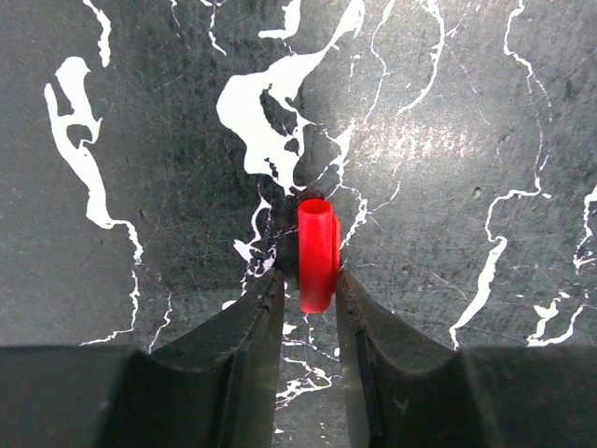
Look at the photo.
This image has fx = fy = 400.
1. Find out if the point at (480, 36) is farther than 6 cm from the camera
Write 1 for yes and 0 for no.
1
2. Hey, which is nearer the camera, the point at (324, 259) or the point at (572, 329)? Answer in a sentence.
Of the point at (572, 329) and the point at (324, 259), the one nearer the lens is the point at (324, 259).
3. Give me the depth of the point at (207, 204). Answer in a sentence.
The range from the camera to the point at (207, 204) is 13.1 cm.
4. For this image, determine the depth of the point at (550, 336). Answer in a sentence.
The camera sees the point at (550, 336) at a depth of 18.3 cm.
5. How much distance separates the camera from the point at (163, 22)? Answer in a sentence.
From the viewpoint of this photo, the point at (163, 22) is 10.2 cm away.
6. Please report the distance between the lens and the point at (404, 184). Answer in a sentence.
Looking through the camera, the point at (404, 184) is about 13.3 cm away.
